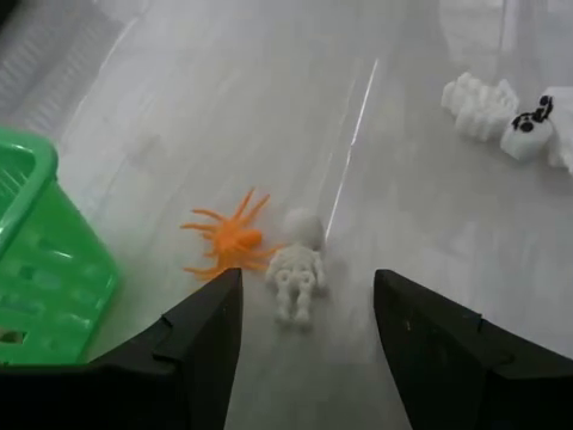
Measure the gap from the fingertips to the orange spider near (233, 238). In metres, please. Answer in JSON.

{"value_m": 0.031}

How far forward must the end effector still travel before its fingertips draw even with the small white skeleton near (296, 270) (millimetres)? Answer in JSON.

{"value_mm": 6}

